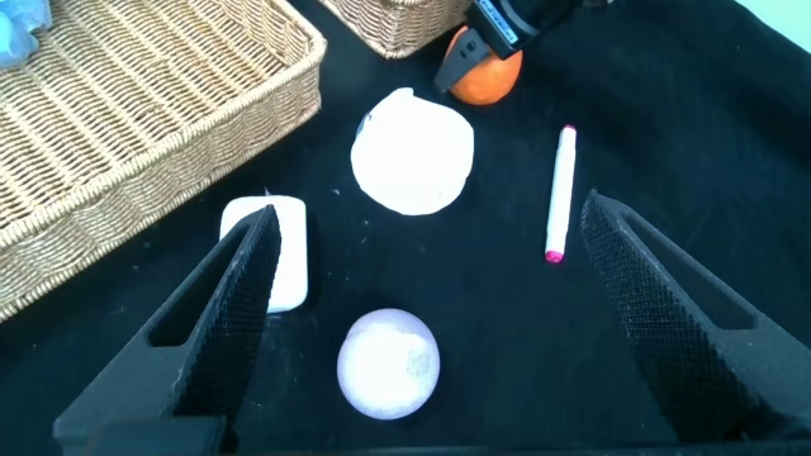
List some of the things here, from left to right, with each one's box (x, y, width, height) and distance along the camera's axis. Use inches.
wicker basket: [0, 0, 326, 320]; 13.0 in
white round object: [337, 309, 103, 110]; 9.7 in
white round object: [351, 89, 123, 126]; 13.3 in
white pink marker: [545, 125, 32, 138]; 14.4 in

